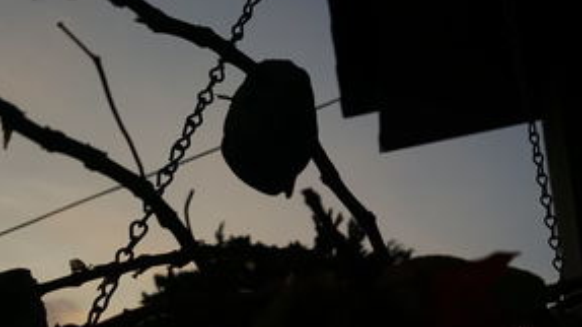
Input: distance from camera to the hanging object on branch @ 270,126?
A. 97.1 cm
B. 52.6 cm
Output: B
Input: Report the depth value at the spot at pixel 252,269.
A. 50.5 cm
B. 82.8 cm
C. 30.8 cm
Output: A
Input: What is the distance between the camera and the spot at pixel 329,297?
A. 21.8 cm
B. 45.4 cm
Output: B
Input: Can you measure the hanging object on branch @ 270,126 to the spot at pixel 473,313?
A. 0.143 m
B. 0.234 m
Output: A
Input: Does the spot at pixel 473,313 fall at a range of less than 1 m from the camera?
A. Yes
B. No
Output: A
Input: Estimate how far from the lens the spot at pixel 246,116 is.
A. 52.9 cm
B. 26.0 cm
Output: A
